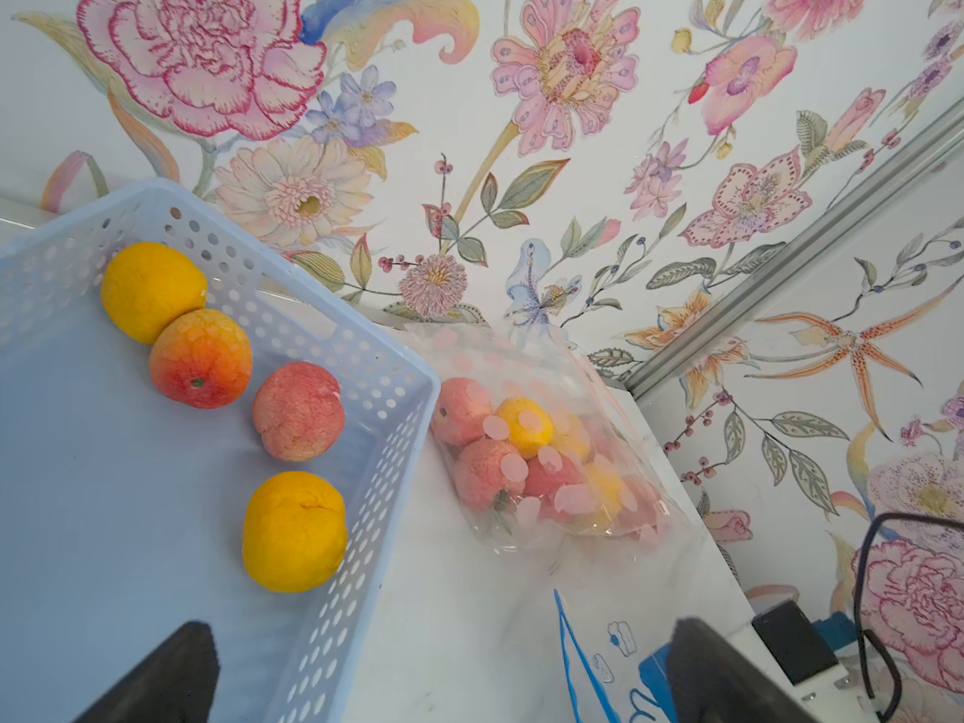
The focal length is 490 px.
### If the camera wanted to lean toward the yellow citrus at (155, 281), which way would it lean, right or left?
Left

### For the yellow citrus at (155, 281) to switch to the other side of the gripper, must it move left or right in the camera's view?
Right

